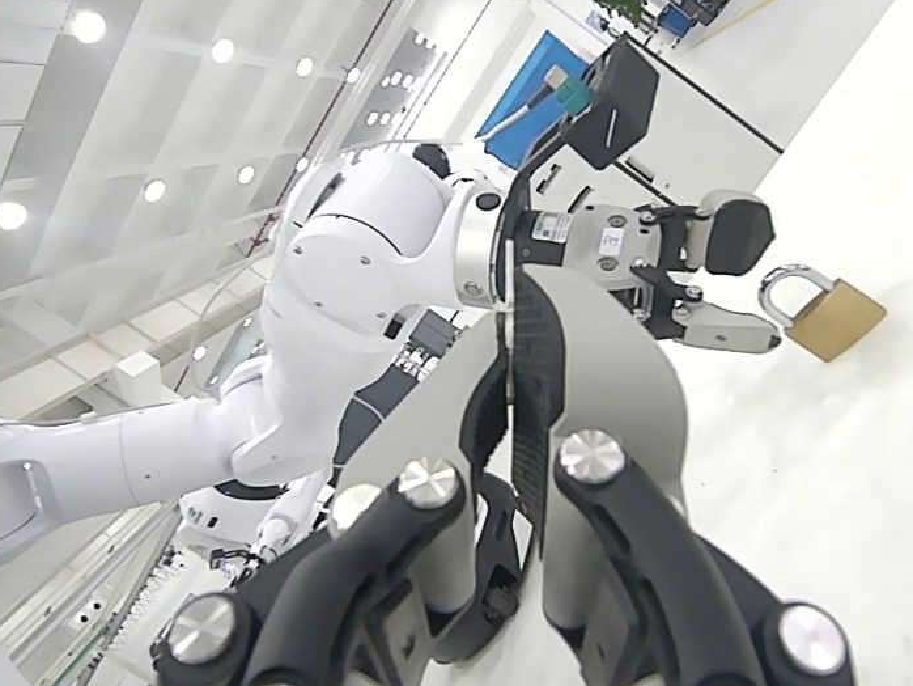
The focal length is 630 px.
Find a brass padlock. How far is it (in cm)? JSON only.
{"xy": [843, 314], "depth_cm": 34.3}
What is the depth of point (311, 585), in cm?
7.2
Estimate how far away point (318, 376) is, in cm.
45.4
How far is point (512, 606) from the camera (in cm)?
58.9
